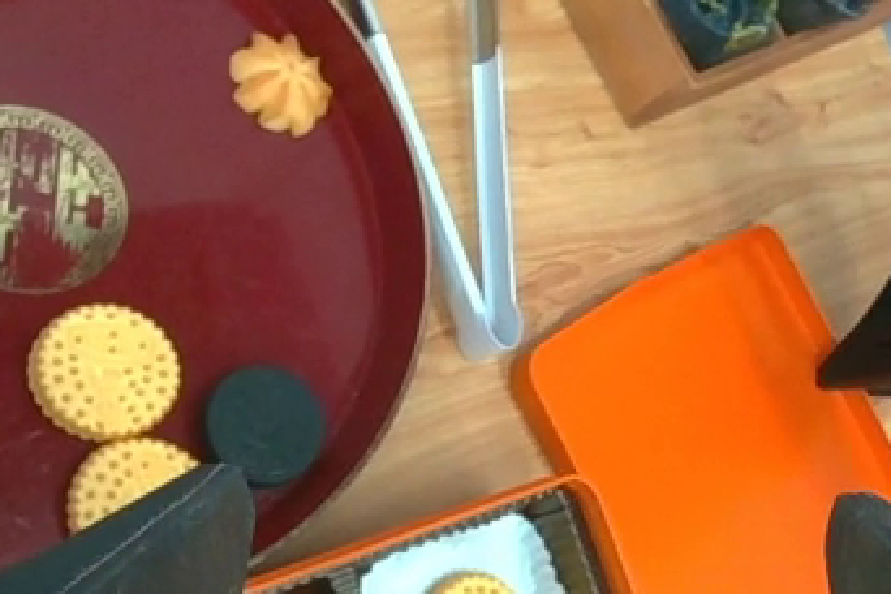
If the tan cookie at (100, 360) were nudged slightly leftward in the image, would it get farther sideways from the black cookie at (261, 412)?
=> Yes.
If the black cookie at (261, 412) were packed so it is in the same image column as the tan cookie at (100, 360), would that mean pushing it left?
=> Yes.
